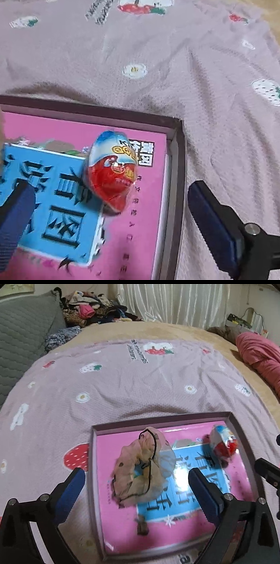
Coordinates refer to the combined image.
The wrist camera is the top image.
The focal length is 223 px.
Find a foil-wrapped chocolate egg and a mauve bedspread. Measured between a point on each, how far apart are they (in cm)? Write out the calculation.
Foil-wrapped chocolate egg: at (112, 169), depth ≈ 18.6 cm
Mauve bedspread: at (188, 73), depth ≈ 32.0 cm
Gap in the image plane ≈ 16.3 cm
Depth gap = 32.0 − 18.6 = 13.4 cm
Distance = √(gap in the image plane² + depth gap²) = √(16.3² + 13.4²) = 21.1 cm
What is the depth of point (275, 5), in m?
0.683
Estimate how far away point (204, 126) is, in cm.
26.8
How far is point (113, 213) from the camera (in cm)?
21.0
